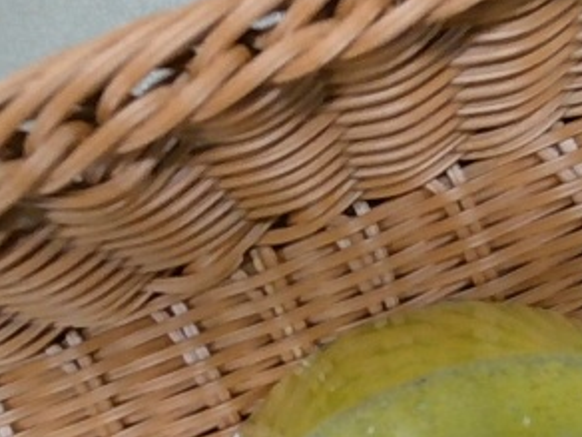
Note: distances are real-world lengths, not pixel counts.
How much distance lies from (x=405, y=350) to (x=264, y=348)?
43mm

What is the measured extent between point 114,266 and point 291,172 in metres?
0.036

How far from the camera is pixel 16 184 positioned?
0.101 metres

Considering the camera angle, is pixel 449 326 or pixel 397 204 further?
pixel 397 204

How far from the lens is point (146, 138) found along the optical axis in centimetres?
10.1

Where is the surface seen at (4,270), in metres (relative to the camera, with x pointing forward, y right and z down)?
(0.124, -0.046, 0.008)

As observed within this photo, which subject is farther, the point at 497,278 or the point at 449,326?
the point at 497,278

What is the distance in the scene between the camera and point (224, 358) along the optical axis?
0.514ft

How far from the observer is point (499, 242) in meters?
0.155

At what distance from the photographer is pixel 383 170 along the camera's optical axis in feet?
0.467

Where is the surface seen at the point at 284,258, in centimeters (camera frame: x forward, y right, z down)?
(15.5, -0.1, 0.8)

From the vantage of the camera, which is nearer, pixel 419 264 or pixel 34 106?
pixel 34 106

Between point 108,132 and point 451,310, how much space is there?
72mm

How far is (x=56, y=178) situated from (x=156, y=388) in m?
0.068

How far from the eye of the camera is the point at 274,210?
0.460 feet

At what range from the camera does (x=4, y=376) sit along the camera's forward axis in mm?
158

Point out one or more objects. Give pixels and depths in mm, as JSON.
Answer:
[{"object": "tape", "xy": [525, 400], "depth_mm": 102}]

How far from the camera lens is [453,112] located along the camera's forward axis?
0.439 ft
